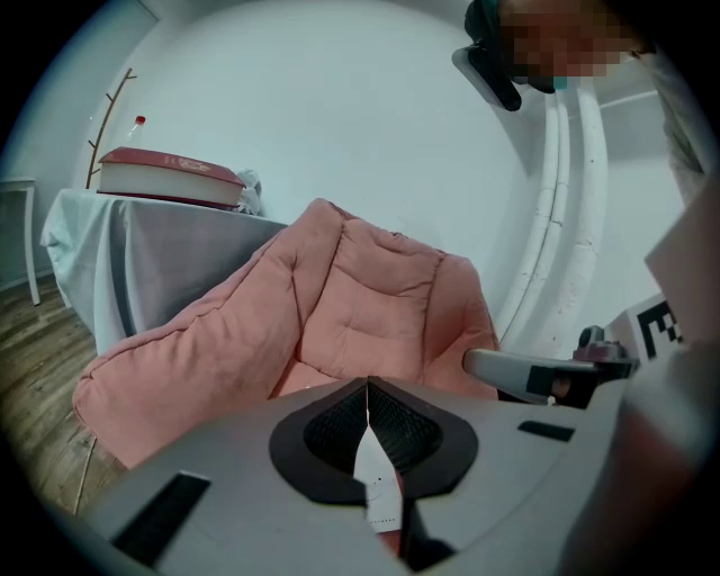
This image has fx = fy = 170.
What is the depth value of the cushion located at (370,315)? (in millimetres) I'd estimate 505 millimetres.
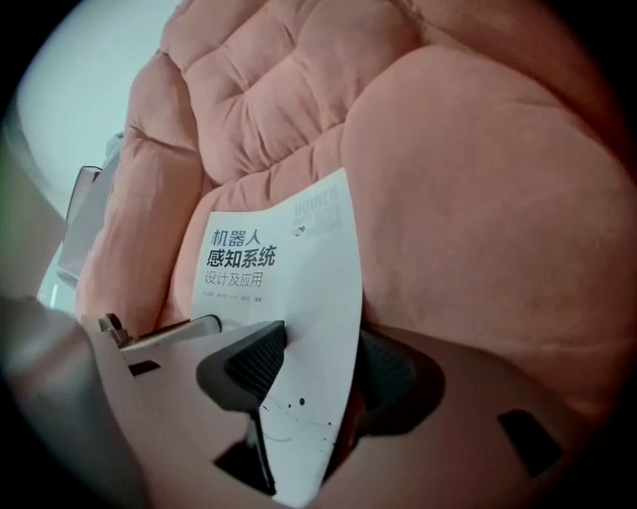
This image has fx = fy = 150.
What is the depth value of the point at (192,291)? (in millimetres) I'd estimate 142 millimetres.
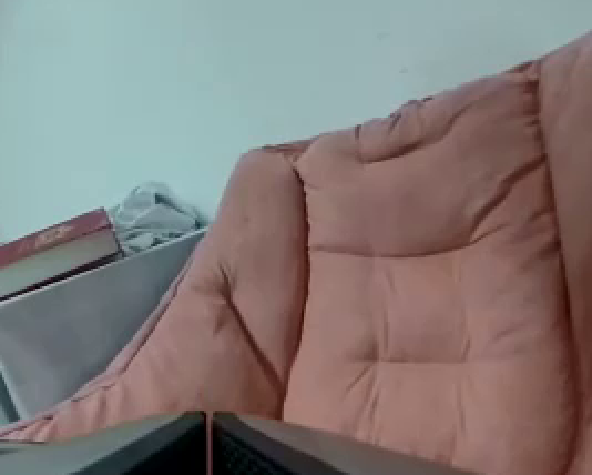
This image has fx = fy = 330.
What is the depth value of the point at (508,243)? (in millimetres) I'd estimate 383 millimetres.
